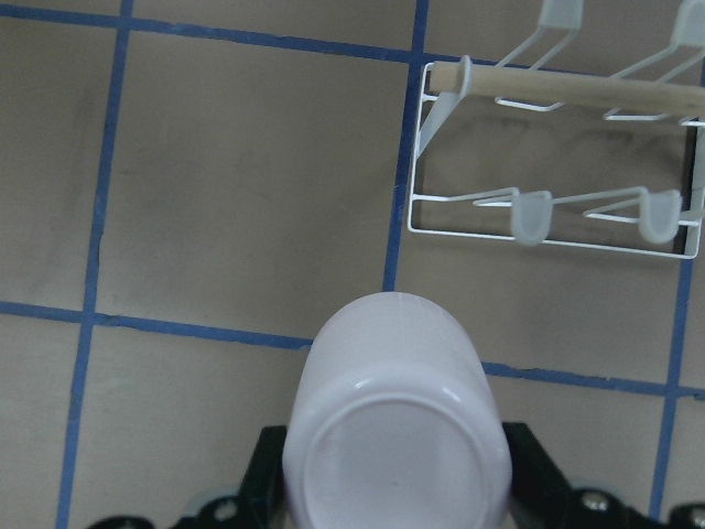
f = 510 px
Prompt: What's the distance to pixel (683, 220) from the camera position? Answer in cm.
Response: Around 40.5 centimeters.

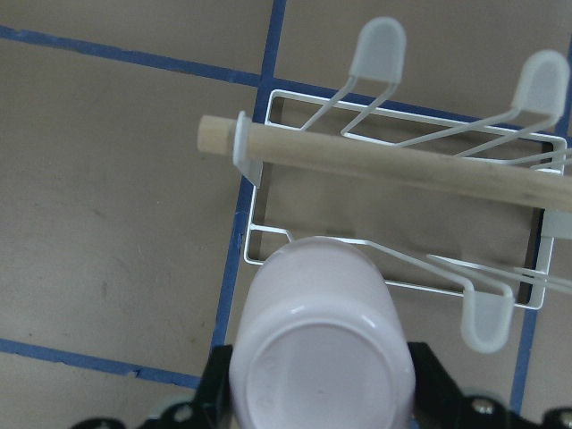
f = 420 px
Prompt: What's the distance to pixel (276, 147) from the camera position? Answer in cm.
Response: Around 14.6 centimeters.

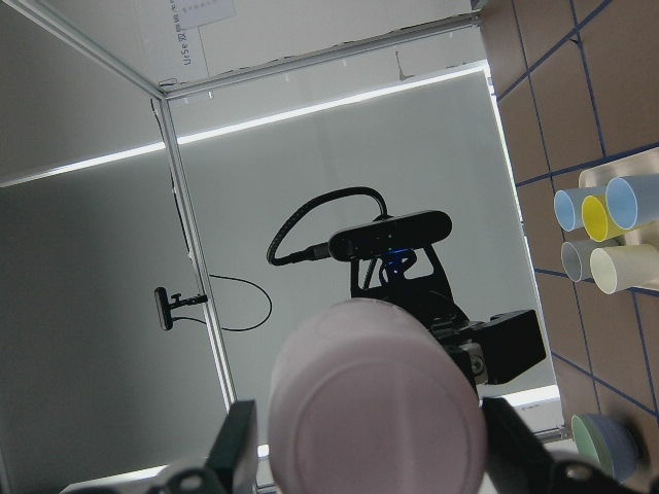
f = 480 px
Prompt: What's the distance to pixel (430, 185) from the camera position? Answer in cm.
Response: Around 243.4 centimeters.

